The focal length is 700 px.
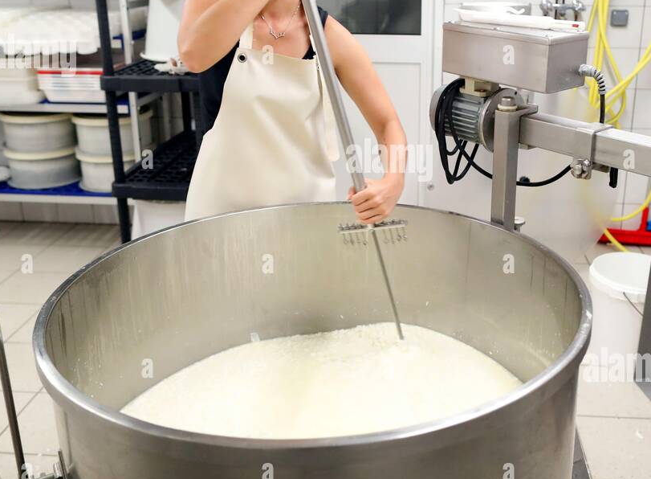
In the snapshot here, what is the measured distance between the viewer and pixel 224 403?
132 cm

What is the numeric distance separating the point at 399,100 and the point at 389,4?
454 mm

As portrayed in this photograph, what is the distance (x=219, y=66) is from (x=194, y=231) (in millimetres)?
442

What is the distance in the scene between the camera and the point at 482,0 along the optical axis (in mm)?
3101

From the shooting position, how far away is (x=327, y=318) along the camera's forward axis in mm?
1548

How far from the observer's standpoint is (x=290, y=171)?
158cm

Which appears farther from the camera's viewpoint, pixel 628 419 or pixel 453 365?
pixel 628 419

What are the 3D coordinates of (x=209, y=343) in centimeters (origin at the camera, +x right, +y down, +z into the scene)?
(-24, 21, 148)

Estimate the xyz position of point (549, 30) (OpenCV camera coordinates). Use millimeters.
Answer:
(415, -388, 1249)

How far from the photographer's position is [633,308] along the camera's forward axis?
106 inches

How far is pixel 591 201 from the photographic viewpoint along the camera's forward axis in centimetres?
190

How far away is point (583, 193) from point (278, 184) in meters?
0.87

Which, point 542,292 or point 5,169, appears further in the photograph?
point 5,169

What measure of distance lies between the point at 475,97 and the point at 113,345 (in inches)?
33.6

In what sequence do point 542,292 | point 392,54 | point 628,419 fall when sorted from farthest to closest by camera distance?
point 392,54
point 628,419
point 542,292

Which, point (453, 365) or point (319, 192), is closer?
point (453, 365)

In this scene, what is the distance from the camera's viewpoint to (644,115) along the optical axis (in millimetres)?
3169

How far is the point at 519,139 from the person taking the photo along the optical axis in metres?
1.41

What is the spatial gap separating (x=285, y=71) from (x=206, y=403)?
707 mm

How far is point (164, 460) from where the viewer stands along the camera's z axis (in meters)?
0.80

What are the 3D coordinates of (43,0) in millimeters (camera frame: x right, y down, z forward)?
(-1343, -1147, 3430)

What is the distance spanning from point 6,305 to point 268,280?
1868 millimetres

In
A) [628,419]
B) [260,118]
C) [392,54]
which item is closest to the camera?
[260,118]
